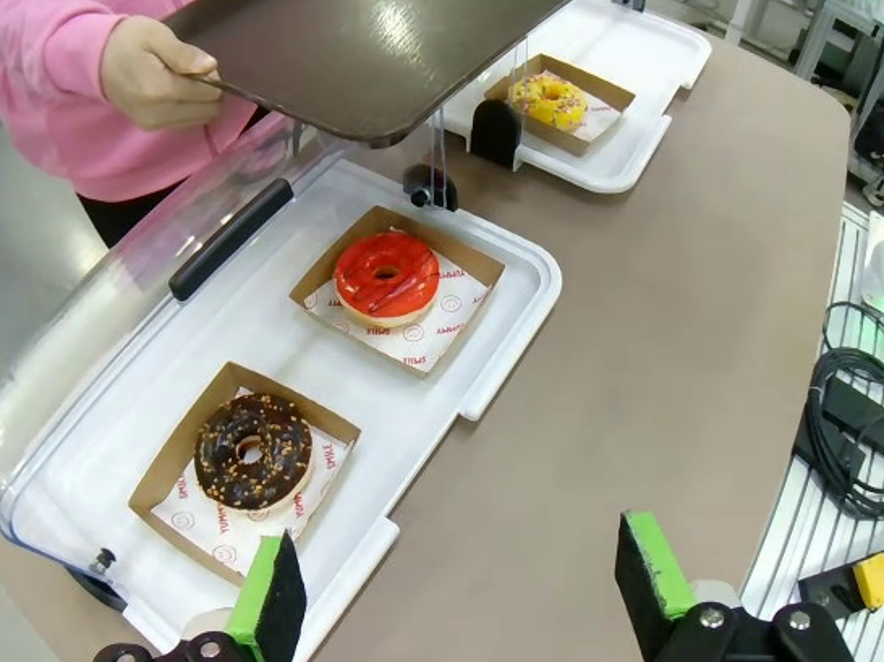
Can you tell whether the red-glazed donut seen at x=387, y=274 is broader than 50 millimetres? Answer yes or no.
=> Yes.
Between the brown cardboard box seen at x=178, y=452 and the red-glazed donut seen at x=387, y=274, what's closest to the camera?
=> The brown cardboard box.
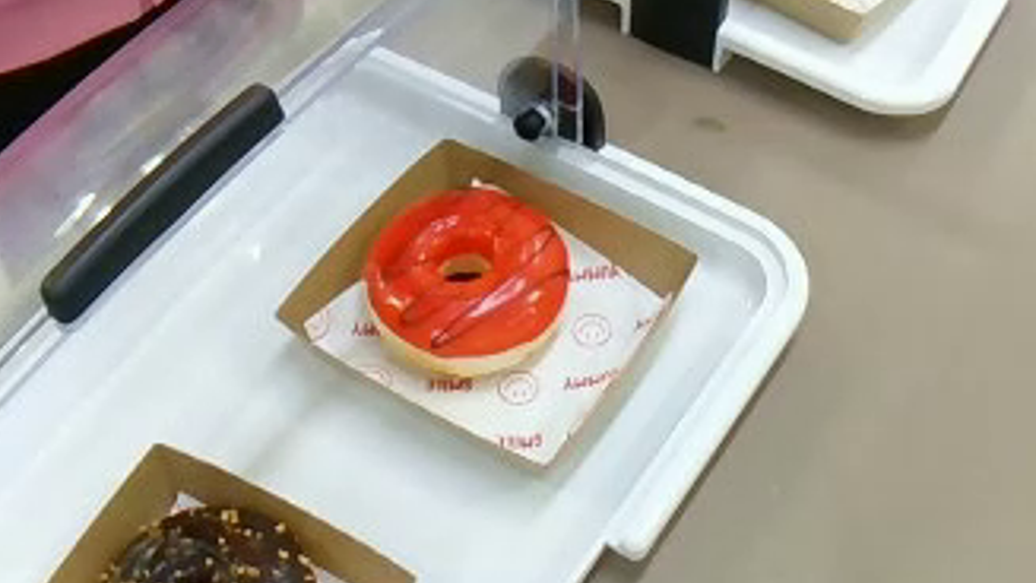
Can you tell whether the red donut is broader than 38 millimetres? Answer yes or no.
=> Yes.
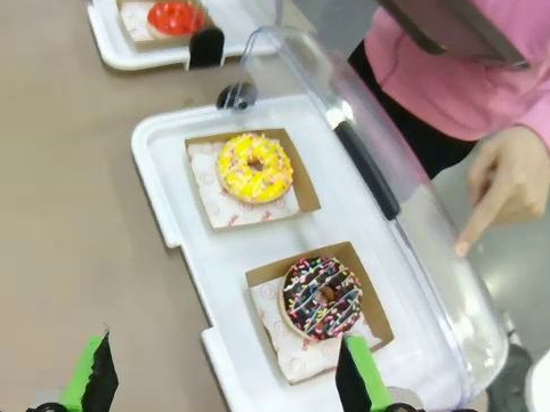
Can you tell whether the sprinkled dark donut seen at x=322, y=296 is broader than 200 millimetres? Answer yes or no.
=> No.
